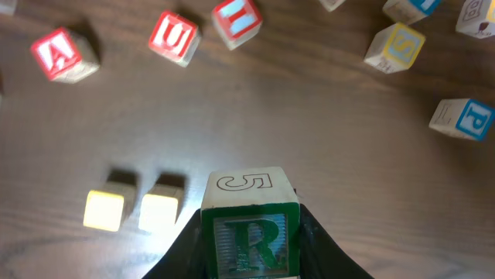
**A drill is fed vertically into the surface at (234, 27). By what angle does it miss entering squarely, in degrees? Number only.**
1

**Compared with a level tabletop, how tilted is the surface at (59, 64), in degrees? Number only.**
2

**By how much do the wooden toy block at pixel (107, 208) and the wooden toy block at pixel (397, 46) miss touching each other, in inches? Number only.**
9.8

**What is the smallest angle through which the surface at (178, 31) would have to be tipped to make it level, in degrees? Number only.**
2

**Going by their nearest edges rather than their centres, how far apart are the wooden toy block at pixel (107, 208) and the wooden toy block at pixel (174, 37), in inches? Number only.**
4.8

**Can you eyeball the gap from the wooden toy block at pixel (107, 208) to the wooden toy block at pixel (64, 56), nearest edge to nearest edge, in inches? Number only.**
3.7

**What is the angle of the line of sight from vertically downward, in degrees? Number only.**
8

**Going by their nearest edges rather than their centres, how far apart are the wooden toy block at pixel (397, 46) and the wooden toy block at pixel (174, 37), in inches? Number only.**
6.0

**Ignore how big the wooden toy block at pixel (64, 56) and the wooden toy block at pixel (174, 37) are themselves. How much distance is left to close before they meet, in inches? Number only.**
2.1

